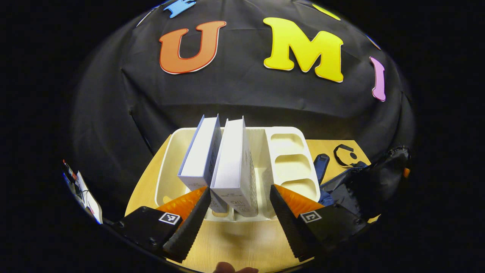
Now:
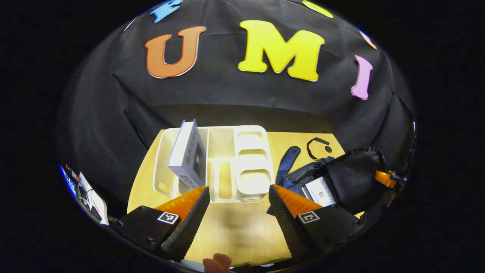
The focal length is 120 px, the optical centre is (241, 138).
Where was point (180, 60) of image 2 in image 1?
[197, 54]
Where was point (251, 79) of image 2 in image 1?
[277, 78]
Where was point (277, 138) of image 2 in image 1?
hidden
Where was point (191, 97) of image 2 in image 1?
[208, 96]
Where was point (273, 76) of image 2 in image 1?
[300, 76]
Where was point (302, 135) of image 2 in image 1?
[327, 142]
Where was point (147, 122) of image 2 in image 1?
[155, 125]
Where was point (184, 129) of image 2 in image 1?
[204, 126]
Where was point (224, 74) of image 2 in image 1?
[248, 71]
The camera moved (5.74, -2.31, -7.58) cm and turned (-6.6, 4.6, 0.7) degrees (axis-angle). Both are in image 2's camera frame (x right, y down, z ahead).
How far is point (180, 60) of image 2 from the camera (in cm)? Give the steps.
Match in image 1: (197, 54)
Lens distortion: too large to triangulate
Depth: about 32.0 cm
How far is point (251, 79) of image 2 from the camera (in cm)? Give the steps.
Match in image 1: (277, 78)
Lens distortion: too large to triangulate
Depth: about 40.9 cm
